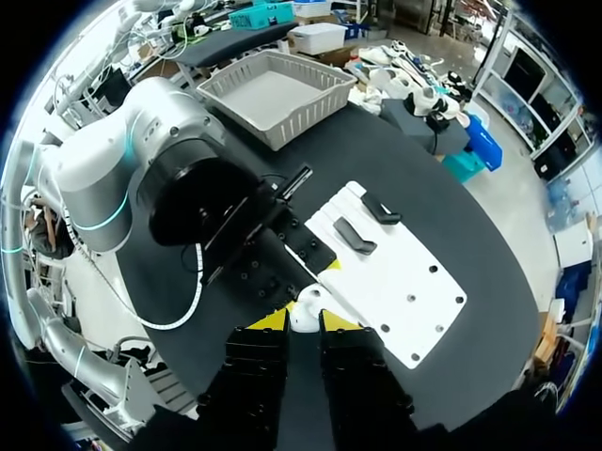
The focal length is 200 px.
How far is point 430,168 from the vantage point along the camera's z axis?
32.5 cm

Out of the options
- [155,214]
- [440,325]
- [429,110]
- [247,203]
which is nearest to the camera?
[155,214]

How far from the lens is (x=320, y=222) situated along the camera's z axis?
0.308 meters

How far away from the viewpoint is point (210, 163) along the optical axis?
3.64 inches

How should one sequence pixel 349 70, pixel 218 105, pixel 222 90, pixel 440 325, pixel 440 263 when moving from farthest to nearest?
pixel 349 70 → pixel 222 90 → pixel 218 105 → pixel 440 263 → pixel 440 325

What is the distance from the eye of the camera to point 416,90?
1.470 feet

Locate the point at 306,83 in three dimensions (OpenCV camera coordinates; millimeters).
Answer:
(3, -412, 418)

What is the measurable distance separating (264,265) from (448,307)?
11.93 inches

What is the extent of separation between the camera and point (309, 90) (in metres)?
0.411

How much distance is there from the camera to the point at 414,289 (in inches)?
10.49

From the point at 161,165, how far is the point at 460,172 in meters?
1.298

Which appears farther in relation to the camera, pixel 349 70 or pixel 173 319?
pixel 349 70

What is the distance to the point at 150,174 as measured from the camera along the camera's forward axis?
0.085 m

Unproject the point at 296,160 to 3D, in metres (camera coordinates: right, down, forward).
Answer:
(-0.016, -0.142, 0.352)

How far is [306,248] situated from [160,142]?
15.7cm

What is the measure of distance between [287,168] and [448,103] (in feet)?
2.219

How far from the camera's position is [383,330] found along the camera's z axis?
10.04 inches

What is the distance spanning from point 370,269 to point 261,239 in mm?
191

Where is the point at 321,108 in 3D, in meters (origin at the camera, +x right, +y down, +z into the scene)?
(0.032, -0.258, 0.341)

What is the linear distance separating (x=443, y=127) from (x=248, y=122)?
2.021 feet

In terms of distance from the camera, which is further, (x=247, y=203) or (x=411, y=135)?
(x=411, y=135)

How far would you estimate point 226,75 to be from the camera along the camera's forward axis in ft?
1.279

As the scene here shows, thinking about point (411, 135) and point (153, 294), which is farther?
point (411, 135)
